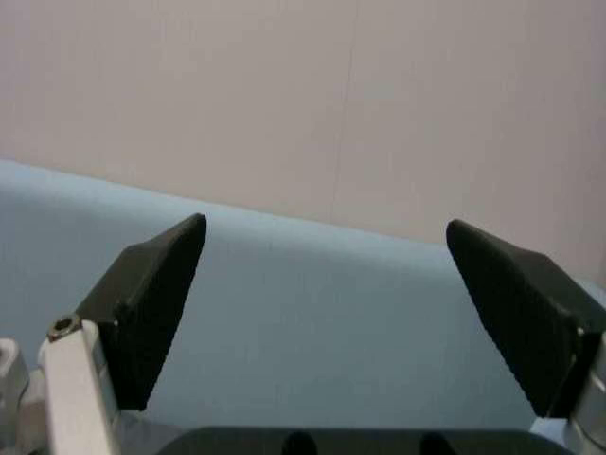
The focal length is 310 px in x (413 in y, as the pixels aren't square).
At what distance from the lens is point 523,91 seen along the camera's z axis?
2.313 ft

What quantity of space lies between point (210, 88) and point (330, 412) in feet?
2.004

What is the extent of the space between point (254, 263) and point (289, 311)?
10.5 centimetres

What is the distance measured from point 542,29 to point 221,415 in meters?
0.971

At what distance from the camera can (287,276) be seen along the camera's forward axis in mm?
645

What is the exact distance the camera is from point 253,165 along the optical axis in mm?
734

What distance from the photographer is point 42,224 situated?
63.6cm

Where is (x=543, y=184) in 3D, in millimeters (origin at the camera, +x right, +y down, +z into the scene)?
(592, -81, 739)

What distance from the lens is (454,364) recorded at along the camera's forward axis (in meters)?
0.666

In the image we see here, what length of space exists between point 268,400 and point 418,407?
330mm

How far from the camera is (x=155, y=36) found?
2.252 ft

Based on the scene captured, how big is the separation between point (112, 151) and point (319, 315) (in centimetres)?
56.0

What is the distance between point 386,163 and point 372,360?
1.114ft

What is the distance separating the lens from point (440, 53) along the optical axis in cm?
69.9

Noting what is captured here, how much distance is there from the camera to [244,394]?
0.674m

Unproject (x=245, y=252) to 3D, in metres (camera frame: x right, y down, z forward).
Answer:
(-0.115, 0.037, 0.647)

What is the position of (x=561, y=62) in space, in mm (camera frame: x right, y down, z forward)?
(596, -286, 697)

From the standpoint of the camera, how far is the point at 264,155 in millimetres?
730
